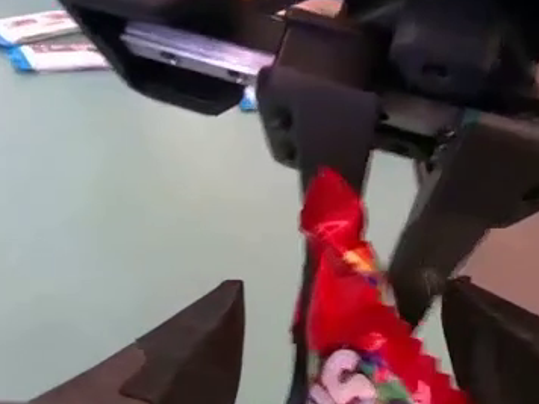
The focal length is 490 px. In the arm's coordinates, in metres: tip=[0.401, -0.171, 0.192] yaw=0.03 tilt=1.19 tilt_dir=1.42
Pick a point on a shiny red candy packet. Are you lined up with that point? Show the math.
Shiny red candy packet: pixel (365, 377)
Where the gripper would land if it went straight down: (346, 300)
Error right in the picture: about 0.000 m
Error up in the picture: about -0.020 m
Picture right, in the arm's axes = (cos(yaw), sin(yaw)) = (cos(0.03), sin(0.03)) = (1.000, 0.030)
Picture up, in the arm's axes = (-sin(yaw), cos(yaw)) = (-0.030, 1.000)
Move = error right * picture right + error up * picture up = 0.000 * (1.000, 0.030) + (-0.020) * (-0.030, 1.000) = (0.001, -0.020) m
Goal = tip + move = (0.401, -0.171) + (0.001, -0.020) = (0.402, -0.191) m
Distance to move = sqrt(0.001^2 + (-0.020)^2) = 0.02002 m
Lined up (within 0.02 m)? 0.02002 >= 0.02, so no
